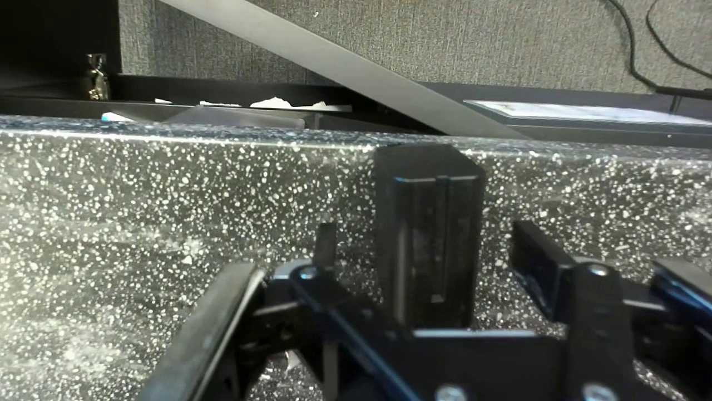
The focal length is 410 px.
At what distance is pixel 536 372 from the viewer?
8.6 centimetres

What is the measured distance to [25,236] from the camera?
20.8 centimetres

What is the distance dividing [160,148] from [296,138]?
66 mm

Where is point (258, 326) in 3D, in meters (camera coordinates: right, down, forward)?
(-0.028, 0.034, 0.113)

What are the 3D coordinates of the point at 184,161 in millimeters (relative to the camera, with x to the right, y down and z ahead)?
(-85, -20, 201)

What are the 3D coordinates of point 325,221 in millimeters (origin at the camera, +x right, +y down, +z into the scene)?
(-17, 10, 215)

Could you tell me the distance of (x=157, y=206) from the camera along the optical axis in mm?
207

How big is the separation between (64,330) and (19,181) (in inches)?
3.43

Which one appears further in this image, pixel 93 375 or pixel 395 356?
pixel 93 375

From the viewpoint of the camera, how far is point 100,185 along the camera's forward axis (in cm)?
20.2

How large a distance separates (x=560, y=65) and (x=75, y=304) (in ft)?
4.107

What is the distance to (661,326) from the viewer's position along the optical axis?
0.373 ft

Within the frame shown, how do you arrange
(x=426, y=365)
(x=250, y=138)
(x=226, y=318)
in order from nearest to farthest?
1. (x=426, y=365)
2. (x=226, y=318)
3. (x=250, y=138)

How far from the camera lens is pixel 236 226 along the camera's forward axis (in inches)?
8.41

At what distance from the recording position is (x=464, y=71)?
3.726 feet

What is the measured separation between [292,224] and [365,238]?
0.039 meters

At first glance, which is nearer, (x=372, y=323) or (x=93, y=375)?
(x=372, y=323)

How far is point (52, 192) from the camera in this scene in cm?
20.2

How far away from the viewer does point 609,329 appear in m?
0.091

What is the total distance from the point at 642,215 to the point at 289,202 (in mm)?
183

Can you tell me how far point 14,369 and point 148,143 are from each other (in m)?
0.162

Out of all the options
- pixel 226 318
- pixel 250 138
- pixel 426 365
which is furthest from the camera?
pixel 250 138
